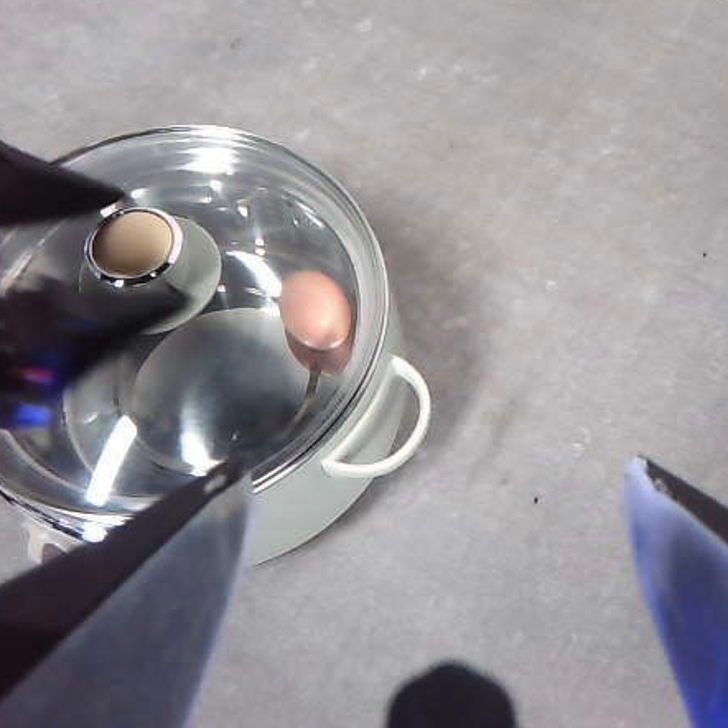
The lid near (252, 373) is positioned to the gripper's left.
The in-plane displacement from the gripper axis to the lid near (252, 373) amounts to 12.8 cm to the left and 14.1 cm down.
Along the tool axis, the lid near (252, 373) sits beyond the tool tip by 35.3 cm.
